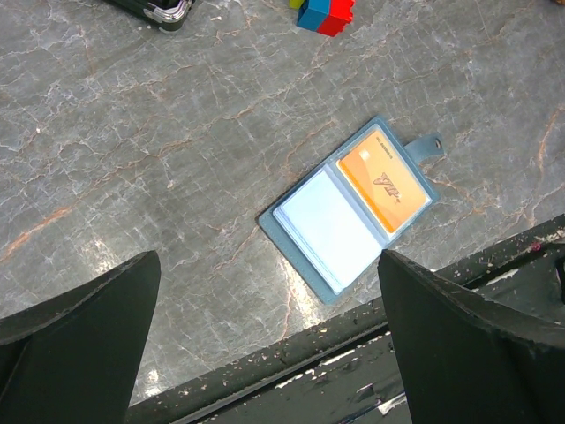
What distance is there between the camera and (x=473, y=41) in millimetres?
409

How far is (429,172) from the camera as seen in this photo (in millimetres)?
388

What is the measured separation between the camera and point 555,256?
1.418 ft

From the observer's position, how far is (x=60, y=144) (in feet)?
0.957

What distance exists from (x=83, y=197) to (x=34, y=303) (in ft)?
0.288

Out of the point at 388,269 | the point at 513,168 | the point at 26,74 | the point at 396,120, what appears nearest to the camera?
the point at 388,269

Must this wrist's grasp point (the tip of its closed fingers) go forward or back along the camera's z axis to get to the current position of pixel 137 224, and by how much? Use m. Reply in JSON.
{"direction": "forward", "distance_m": 0.157}

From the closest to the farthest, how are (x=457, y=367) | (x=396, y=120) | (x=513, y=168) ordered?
(x=457, y=367), (x=396, y=120), (x=513, y=168)

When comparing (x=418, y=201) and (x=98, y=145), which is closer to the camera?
(x=98, y=145)

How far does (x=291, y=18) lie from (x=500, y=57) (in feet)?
0.782

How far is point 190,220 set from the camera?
319mm

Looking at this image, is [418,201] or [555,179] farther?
[555,179]

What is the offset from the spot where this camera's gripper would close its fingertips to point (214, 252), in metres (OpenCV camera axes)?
(-0.053, 0.015, 0.175)

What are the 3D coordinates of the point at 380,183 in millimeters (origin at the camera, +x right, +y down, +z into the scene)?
(92, -27, 362)

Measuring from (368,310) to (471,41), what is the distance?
11.92 inches

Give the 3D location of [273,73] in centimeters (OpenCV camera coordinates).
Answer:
(-0.9, -12.4, 34.3)

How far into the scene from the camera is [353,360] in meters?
0.358

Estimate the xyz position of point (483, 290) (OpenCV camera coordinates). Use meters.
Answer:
(0.210, 0.082, 0.403)

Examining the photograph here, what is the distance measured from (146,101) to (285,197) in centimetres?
14.1

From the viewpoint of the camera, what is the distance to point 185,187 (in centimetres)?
31.8

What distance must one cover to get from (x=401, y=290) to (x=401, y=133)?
0.286 metres

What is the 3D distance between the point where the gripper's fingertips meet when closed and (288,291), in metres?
0.200

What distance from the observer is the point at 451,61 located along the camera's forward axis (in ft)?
1.311

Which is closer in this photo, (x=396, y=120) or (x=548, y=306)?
(x=396, y=120)

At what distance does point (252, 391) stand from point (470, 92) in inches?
14.52

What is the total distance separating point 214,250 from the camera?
324 mm

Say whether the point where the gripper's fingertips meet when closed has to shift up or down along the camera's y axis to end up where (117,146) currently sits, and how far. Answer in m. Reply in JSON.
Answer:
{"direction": "up", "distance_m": 0.072}
